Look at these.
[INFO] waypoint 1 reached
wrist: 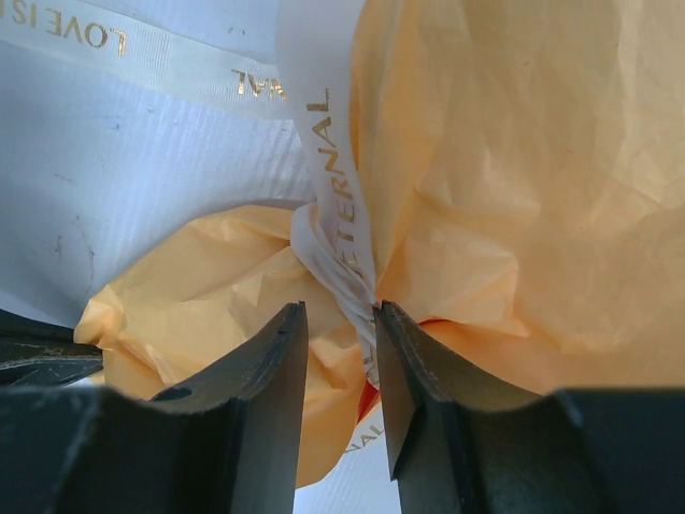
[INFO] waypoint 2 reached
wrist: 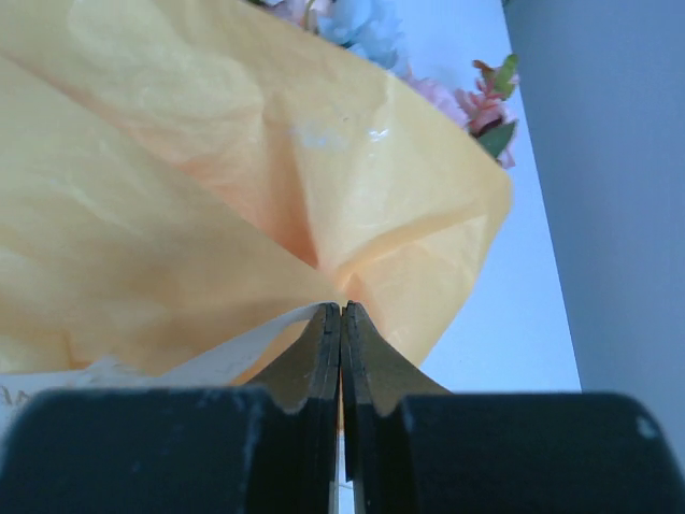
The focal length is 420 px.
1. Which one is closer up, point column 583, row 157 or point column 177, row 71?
Point column 177, row 71
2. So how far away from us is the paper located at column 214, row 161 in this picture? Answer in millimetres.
182 mm
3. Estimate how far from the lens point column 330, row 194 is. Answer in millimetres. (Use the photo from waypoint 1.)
146 mm
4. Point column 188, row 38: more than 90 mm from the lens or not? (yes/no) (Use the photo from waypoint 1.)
Yes
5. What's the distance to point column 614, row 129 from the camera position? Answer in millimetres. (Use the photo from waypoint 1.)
164 mm
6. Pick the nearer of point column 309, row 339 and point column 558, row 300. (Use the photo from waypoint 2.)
Point column 309, row 339
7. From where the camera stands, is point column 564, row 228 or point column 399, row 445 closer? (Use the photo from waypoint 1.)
Point column 399, row 445
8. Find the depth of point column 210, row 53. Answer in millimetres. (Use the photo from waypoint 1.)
177 mm
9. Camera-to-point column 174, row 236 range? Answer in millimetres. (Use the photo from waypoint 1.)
190 mm
